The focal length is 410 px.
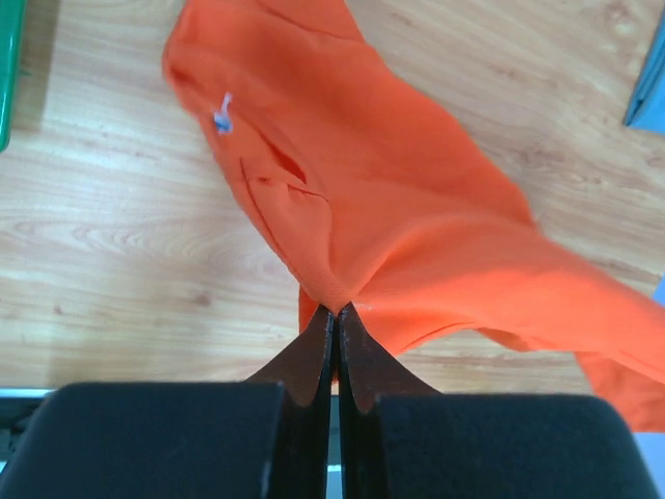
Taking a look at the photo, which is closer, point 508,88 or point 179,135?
point 179,135

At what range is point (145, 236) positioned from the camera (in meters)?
0.386

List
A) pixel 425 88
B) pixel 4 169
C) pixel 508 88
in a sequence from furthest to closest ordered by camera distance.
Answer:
1. pixel 508 88
2. pixel 425 88
3. pixel 4 169

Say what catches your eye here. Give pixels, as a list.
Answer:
- cloth (416, 230)

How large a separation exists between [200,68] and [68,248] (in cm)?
20.3

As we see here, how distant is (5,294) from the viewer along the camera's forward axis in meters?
0.362

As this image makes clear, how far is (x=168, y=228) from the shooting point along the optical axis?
0.391 metres

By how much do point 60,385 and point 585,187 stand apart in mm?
687

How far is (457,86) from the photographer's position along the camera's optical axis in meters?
0.442

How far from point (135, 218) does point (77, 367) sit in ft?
0.554

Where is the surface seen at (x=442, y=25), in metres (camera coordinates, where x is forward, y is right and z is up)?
(0.412, 0.105, 0.233)

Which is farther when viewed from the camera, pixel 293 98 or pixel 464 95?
pixel 464 95

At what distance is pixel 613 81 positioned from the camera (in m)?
0.515

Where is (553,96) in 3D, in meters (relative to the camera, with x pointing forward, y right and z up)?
(0.491, 0.261, 0.191)

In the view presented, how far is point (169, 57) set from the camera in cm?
32.8

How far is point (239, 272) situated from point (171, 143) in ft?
0.474

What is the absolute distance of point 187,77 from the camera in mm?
338

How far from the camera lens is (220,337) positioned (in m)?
0.452
